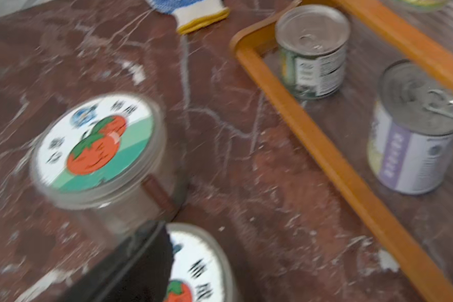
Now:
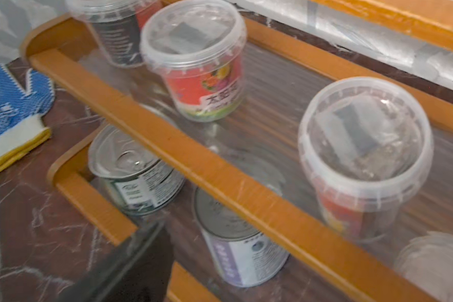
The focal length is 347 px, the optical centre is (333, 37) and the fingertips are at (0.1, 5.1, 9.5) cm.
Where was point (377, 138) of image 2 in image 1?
out of view
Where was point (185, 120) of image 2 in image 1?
[393, 4]
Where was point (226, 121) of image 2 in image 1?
[426, 20]
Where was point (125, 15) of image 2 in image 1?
out of view
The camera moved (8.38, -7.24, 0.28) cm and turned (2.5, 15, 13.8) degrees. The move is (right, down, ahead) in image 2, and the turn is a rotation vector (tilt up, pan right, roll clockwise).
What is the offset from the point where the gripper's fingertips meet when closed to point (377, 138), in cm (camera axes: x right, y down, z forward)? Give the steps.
In image 1: out of view, so can't triangulate
Depth ≈ 18.2 cm
Right of the camera ≈ 2.3 cm
Down from the camera ≈ 4.9 cm
From the fingertips = (right, down, depth) − fingertips = (2.3, 4.9, 18.2) − (0.1, 5.1, 9.5) = (2.2, -0.2, 8.7) cm
If I closed now, would that point be between the fingertips? no
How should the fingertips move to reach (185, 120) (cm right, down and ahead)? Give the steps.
In image 1: (393, 4)
Lens distortion: small
With the camera's turn undone = (393, 4) rotated by (-2.5, -15, -13.8) degrees = (295, 17)
Shift in x = 295 − 185 = 110 px
Pixels from centre = 295 − 333 = -38 px
Depth = (focal length × move right − pixels from centre × move ahead) / shift = (347 × 8.38 − (-38) × 0.28) / 110 = (2907.86 − (-10.64)) / 110 = 2918.5 / 110 = 26.5 cm
Right of the camera ≈ -11.3 cm
Down from the camera ≈ 5.9 cm
From the fingertips = (right, down, depth) − fingertips = (-11.3, 5.9, 26.5) − (0.1, 5.1, 9.5) = (-11.4, 0.8, 17.0) cm
If I closed now, would that point be between the fingertips? no
